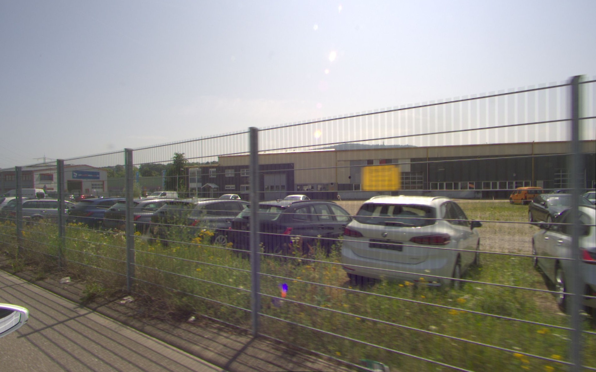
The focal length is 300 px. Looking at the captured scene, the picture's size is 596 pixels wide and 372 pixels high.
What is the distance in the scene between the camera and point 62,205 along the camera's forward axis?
5.87 m

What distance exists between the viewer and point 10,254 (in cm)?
738

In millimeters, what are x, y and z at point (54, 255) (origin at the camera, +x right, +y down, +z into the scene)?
(-4973, 1253, 6206)

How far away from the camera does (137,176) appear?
437 cm

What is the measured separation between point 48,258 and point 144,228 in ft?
10.9

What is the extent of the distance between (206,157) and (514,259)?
7.65 m

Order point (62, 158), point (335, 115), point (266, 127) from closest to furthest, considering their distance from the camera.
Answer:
1. point (335, 115)
2. point (266, 127)
3. point (62, 158)

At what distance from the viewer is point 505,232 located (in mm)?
12221

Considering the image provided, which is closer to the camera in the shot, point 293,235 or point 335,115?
point 335,115

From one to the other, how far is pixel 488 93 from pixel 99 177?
17.6ft

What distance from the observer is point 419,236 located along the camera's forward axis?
4.35 m

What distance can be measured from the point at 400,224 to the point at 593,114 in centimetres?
304

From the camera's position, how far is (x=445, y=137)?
213 cm

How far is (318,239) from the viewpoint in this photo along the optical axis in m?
6.45

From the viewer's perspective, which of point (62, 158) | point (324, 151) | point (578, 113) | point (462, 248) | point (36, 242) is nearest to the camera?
point (578, 113)

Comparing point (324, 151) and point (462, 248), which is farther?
point (324, 151)

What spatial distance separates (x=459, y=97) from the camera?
2065 millimetres

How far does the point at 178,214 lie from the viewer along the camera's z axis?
13.9 feet

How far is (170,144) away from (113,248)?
2.86 meters

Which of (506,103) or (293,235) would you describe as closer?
(506,103)

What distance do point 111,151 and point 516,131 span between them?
16.6 feet

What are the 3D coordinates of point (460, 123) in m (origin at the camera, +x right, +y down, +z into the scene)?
(1.13, -0.46, 2.11)

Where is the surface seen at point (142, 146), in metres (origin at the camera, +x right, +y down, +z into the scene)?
(-2.18, -0.61, 4.26)
